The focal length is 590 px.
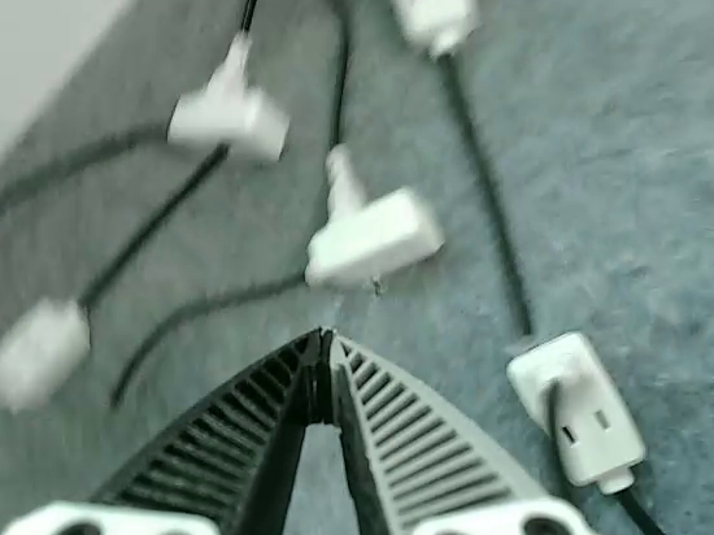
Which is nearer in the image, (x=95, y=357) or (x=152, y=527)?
(x=152, y=527)

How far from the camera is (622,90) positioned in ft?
0.73

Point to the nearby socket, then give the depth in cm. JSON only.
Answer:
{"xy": [579, 409], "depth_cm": 20.9}

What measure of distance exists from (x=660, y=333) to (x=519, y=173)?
0.08 metres

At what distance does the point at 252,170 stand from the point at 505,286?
0.12 metres

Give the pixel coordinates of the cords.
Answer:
(482, 170)

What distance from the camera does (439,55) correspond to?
24.5 centimetres

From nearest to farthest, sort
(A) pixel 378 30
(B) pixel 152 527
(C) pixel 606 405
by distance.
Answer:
(B) pixel 152 527 → (C) pixel 606 405 → (A) pixel 378 30

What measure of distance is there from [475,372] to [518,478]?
145mm

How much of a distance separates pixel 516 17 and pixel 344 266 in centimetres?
12.1

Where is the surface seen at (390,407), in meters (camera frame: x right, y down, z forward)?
(0.006, 0.024, 0.104)

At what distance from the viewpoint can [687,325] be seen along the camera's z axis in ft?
0.70

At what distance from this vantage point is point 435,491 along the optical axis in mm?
86

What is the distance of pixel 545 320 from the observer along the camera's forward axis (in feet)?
0.74

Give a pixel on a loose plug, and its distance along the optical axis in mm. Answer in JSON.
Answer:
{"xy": [371, 239], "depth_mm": 236}

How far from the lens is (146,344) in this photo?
278mm

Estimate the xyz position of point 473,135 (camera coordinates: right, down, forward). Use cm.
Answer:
(4.7, -5.3, 23.9)

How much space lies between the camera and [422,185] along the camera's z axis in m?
0.24

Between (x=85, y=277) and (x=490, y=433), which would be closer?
(x=490, y=433)

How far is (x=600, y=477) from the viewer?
209 millimetres
